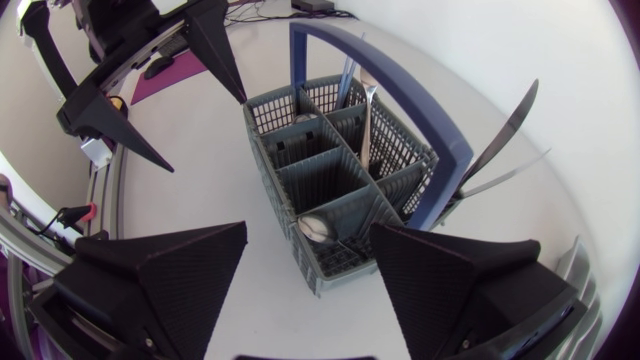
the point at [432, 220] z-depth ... 0.124 meters
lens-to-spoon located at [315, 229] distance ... 0.168 meters
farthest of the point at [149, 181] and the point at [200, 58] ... The point at [149, 181]
